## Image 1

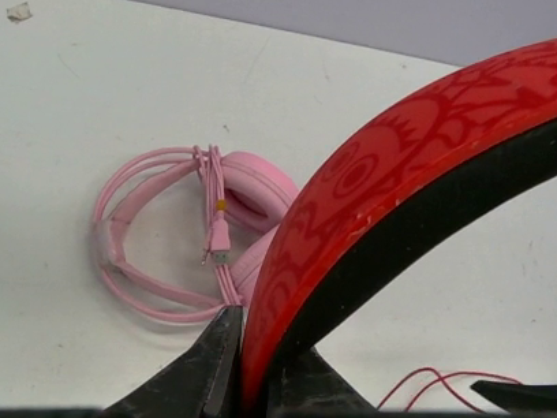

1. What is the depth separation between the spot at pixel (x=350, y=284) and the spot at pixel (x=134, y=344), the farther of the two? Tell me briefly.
Around 0.428 metres, I think.
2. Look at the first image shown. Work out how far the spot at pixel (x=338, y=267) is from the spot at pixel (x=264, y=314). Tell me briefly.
About 0.017 metres.
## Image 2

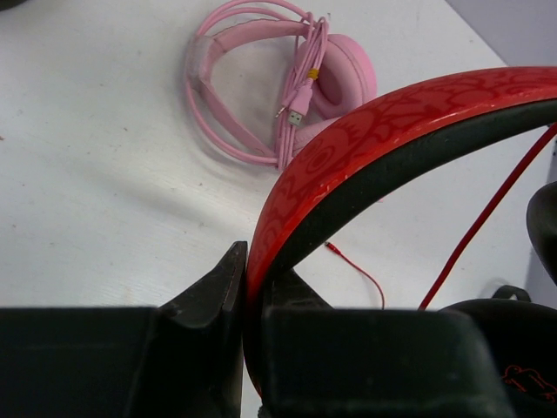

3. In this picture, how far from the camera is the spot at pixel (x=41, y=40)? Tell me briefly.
Roughly 0.317 metres.
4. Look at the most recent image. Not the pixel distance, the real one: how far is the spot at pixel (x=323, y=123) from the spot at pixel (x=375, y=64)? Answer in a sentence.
That's roughly 0.223 metres.
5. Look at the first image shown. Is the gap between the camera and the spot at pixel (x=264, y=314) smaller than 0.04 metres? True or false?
False
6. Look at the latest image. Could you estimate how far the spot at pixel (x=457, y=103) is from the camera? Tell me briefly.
Depth: 0.076 metres.
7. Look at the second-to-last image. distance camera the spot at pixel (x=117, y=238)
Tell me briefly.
0.521 metres or so.
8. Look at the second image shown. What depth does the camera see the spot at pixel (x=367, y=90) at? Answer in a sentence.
The camera is 0.363 metres from the spot at pixel (x=367, y=90).
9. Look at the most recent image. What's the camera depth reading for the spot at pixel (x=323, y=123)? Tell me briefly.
About 0.343 metres.
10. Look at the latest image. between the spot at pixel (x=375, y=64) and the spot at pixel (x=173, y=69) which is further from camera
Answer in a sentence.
It would be the spot at pixel (x=375, y=64).
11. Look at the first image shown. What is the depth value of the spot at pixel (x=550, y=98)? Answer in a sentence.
It's 0.075 metres away.
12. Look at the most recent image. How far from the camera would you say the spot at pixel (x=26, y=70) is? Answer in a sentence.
I'd say 0.312 metres.
